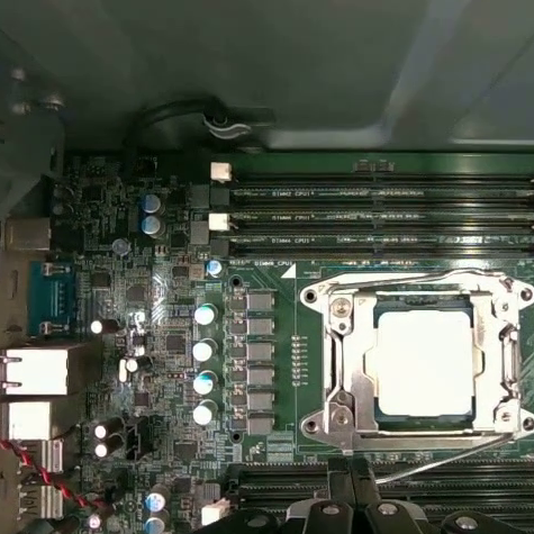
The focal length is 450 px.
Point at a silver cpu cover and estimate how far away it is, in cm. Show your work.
Position in the image: (421, 345)
Endpoints: (323, 362), (519, 358)
Apparent size = √((519 - 323)² + (362 - 358)²) = 196 px
Real size ≈ 8.3 cm
Depth = focal length · real size / apparent size = 450 · 8.3 / 196 = 19.1 cm
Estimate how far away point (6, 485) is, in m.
0.16
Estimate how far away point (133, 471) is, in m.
0.19
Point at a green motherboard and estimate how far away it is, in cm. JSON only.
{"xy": [181, 280], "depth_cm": 19.2}
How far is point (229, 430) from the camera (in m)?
0.19
